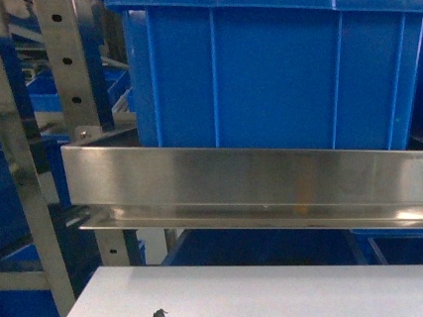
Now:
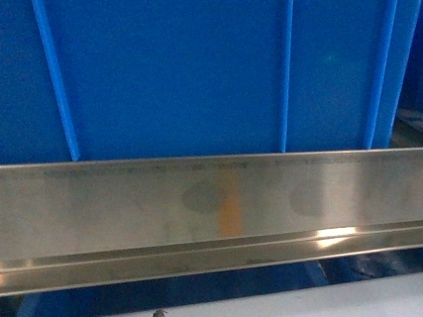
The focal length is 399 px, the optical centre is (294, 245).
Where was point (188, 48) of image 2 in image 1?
[283, 87]
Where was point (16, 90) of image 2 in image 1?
[195, 109]
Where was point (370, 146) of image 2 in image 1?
[390, 147]
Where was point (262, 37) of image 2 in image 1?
[323, 81]
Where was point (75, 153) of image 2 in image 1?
[217, 142]
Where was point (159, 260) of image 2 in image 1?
[254, 217]
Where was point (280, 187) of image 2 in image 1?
[332, 172]
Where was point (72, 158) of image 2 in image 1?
[216, 145]
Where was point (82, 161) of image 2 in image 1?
[218, 148]
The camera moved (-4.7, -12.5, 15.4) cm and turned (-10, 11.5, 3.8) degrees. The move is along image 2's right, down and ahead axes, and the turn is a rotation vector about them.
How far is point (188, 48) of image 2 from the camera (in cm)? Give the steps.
Same point in image 1: (283, 87)
Lens distortion: small
Without the rotation = (283, 87) rotated by (10, -11.5, -3.8) degrees = (182, -3)
Shift in y = -3 - 48 = -51 px
Pixels from centre = -3 - 245 = -248 px
Depth = (focal length · move down - pixels from centre · move ahead) / shift = (399 · (-12.5) - (-248) · 15.4) / (-51) = (-4987.5 - (-3819.2)) / (-51) = -1168.3 / (-51) = 22.9 cm
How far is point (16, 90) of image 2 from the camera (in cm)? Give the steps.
Same point in image 1: (195, 109)
Lens distortion: small
Without the rotation = (195, 109) rotated by (10, -11.5, -3.8) degrees = (78, 21)
Shift in y = 21 - 90 = -69 px
Pixels from centre = 21 - 245 = -224 px
Depth = (focal length · move down - pixels from centre · move ahead) / shift = (399 · (-12.5) - (-224) · 15.4) / (-69) = (-4987.5 - (-3449.6)) / (-69) = -1537.9 / (-69) = 22.3 cm
